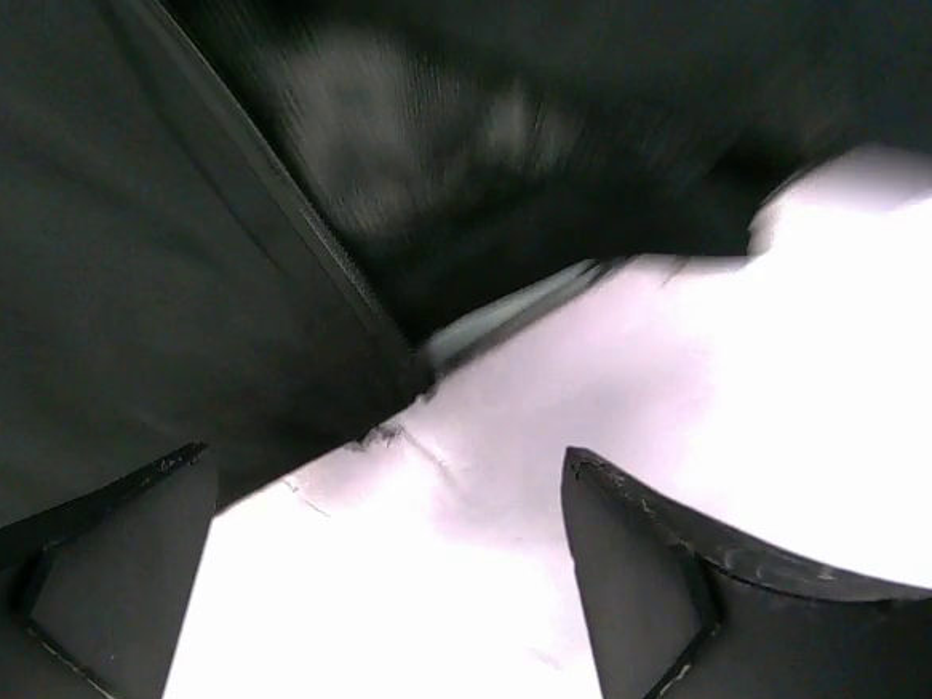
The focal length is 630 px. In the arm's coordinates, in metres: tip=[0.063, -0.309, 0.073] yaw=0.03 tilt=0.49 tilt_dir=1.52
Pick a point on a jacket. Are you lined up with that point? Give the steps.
Jacket: pixel (103, 272)
Where the gripper would land: (385, 380)
Error right in the picture ≈ -0.083 m
Error up in the picture ≈ 0.034 m
Picture right, in the arm's axes = (cos(yaw), sin(yaw)) = (cos(0.03), sin(0.03)) = (1.000, 0.030)
Picture up, in the arm's axes = (-sin(yaw), cos(yaw)) = (-0.030, 1.000)
Move = error right × picture right + error up × picture up = -0.083 × (1.000, 0.030) + 0.034 × (-0.030, 1.000) = (-0.084, 0.032) m
New position = tip + move = (0.063, -0.309) + (-0.084, 0.032) = (-0.021, -0.277) m
Length of the move = √((-0.084)² + 0.032²) = 0.090 m
Lined up (within 0.02 m)? 0.090 ≥ 0.02, so no
